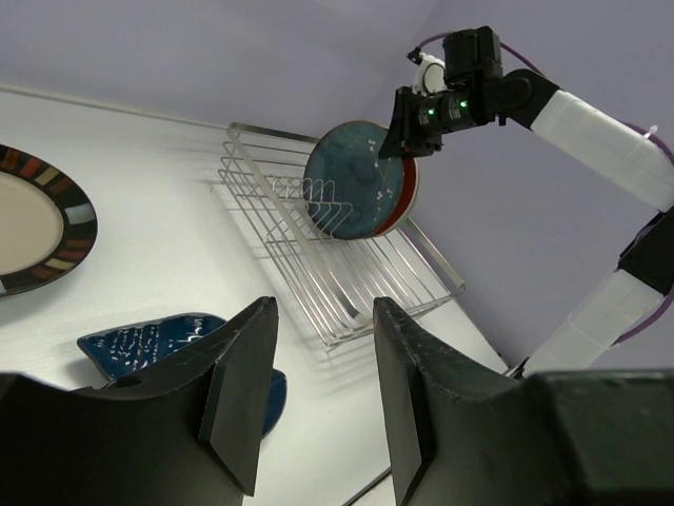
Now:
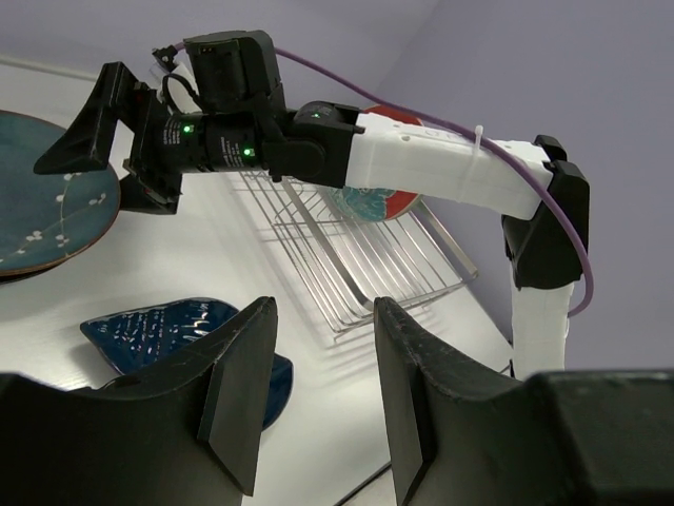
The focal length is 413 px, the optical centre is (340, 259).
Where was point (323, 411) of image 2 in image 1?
[318, 423]
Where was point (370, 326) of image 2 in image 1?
[361, 339]
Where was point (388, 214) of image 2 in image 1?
[376, 231]
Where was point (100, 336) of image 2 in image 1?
[97, 351]
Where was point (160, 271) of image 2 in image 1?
[155, 288]
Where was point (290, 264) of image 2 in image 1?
[281, 280]
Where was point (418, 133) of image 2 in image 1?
moved
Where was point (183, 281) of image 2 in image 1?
[177, 298]
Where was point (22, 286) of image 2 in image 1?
[19, 303]
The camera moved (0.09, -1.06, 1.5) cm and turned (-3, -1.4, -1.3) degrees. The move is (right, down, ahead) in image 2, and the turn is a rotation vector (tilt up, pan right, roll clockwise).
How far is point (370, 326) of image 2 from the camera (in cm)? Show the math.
Same point in image 1: (361, 339)
Lens distortion: small
Without the rotation = (361, 339) rotated by (3, 1.4, 1.3) degrees = (369, 317)
Disparity in y = 317 − 326 = -9 px, too small to triangulate
Depth ≈ 62.6 cm
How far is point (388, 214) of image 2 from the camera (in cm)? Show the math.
Same point in image 1: (376, 231)
Lens distortion: small
Without the rotation = (376, 231) rotated by (3, 1.4, 1.3) degrees = (387, 210)
Disparity in y = 210 − 214 = -4 px, too small to triangulate
Depth ≈ 71.5 cm
